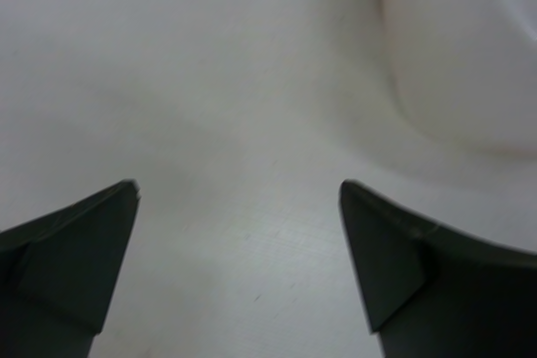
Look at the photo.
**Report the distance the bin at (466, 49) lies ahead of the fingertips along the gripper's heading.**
156 millimetres

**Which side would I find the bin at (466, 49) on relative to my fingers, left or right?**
right

